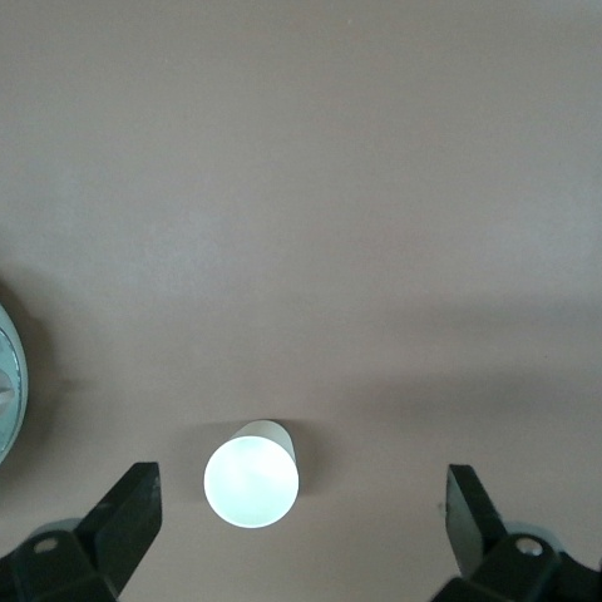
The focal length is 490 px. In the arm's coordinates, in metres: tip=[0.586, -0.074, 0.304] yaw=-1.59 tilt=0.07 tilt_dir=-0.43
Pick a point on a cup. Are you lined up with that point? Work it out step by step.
Cup: at (250, 473)
Going straight down, the gripper lands at: (314, 364)
Offset right in the image ~ -0.053 m
Offset up in the image ~ -0.076 m
Image right, in the arm's axes = (cos(yaw), sin(yaw)) = (cos(-1.59), sin(-1.59)) = (-0.019, -1.000)
Image up, in the arm's axes = (-sin(yaw), cos(yaw)) = (1.000, -0.019)
Move = offset right * image right + offset up * image up = -0.053 * (-0.019, -1.000) + (-0.076) * (1.000, -0.019) = (-0.075, 0.054) m
Goal = tip + move = (0.586, -0.074) + (-0.075, 0.054) = (0.511, -0.020) m
Distance to move = sqrt((-0.075)**2 + 0.054**2) = 0.092 m
Lined up (within 0.02 m)? 0.092 >= 0.02, so no
